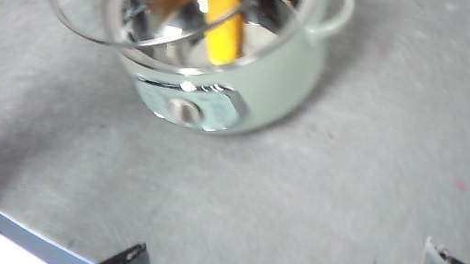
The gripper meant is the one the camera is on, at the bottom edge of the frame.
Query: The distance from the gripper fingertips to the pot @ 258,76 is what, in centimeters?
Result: 32.1
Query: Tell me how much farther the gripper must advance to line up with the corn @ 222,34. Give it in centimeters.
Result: 40.1
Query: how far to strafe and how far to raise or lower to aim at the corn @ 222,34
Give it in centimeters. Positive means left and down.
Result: 8.3, -4.9
